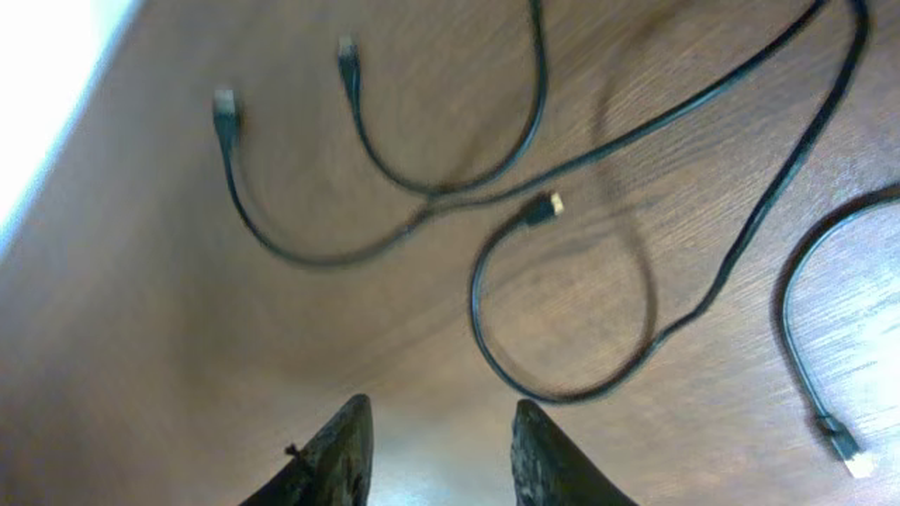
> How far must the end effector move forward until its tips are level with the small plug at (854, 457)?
approx. 13.4 centimeters
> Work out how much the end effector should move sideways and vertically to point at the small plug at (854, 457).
right: 25.3 centimeters and down: 16.2 centimeters
